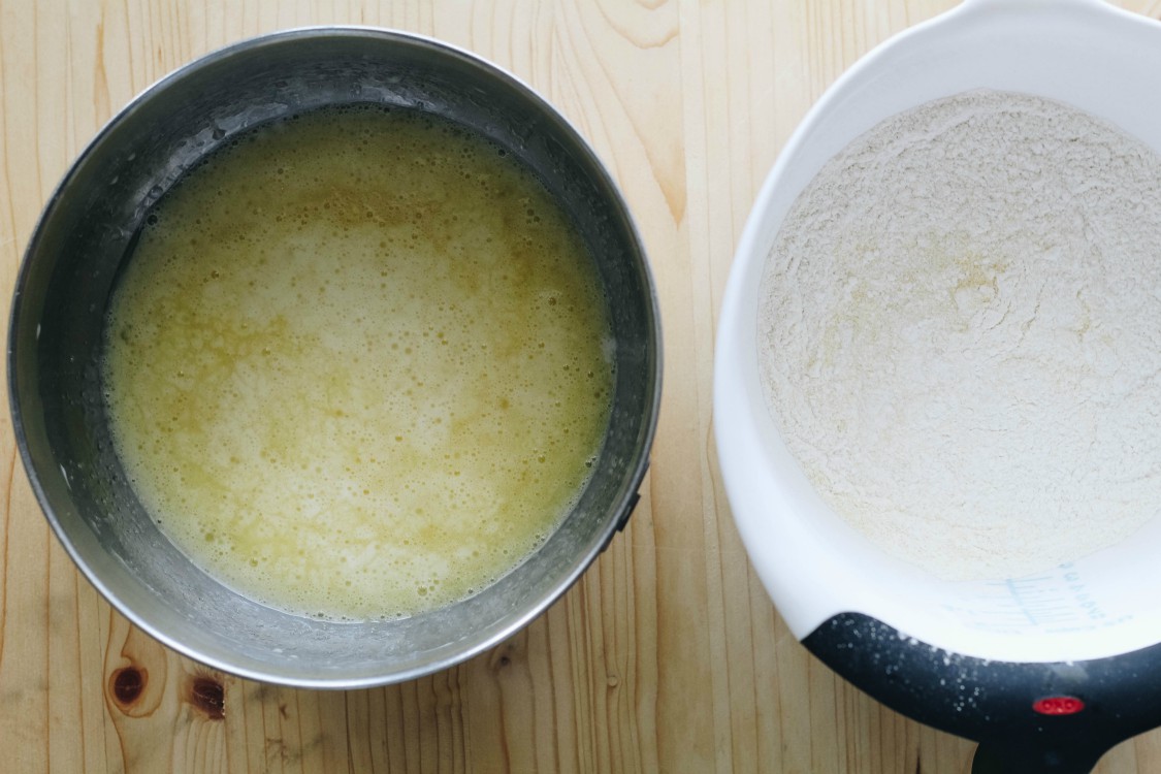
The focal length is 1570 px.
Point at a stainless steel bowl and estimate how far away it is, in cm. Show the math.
Position in the image: (96, 260)
Edges: (189, 654), (402, 37)
Apparent size = √((402 - 189)² + (654 - 37)²) = 653 px
Actual size ≈ 22.3 cm
Depth = focal length · actual size / apparent size = 1570 · 22.3 / 653 = 53.6 cm
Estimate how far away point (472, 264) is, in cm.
55.8
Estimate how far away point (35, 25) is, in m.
0.558
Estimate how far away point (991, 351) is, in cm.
57.4
